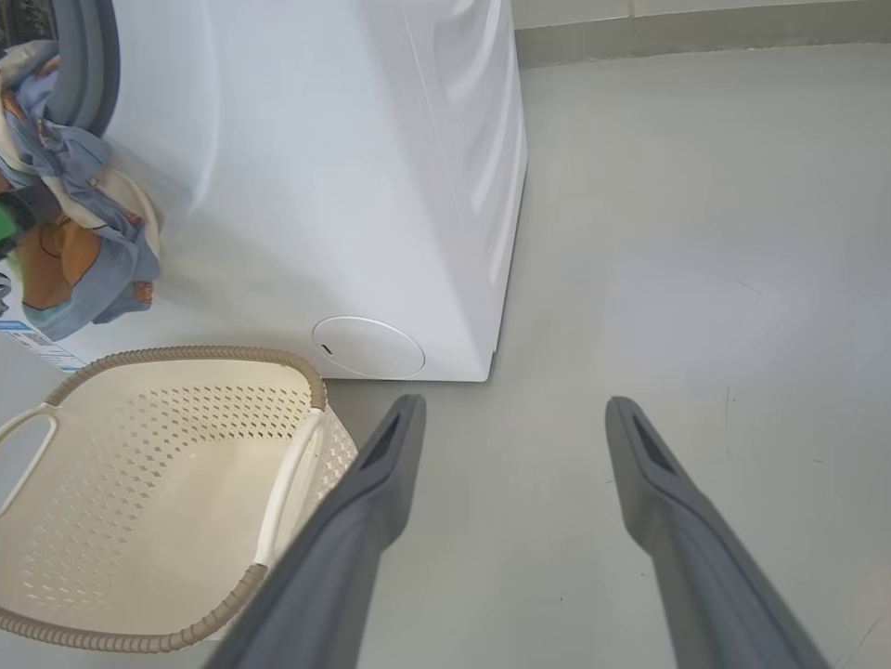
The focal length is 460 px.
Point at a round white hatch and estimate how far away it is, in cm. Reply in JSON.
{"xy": [369, 347], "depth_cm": 44.4}
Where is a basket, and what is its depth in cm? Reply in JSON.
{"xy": [185, 356], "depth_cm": 40.6}
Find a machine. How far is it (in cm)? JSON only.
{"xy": [326, 185], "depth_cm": 29.5}
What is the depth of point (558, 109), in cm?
83.0
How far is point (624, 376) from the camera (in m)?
0.474
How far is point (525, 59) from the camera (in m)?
0.876
